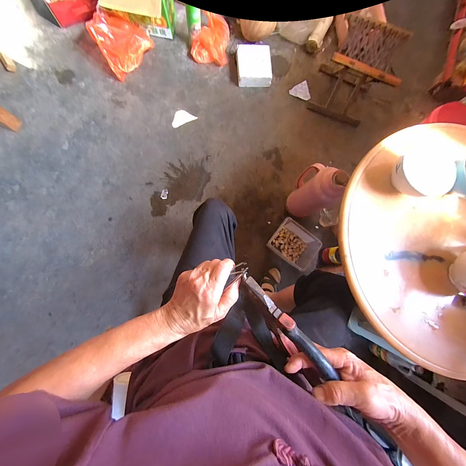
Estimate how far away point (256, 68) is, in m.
0.997
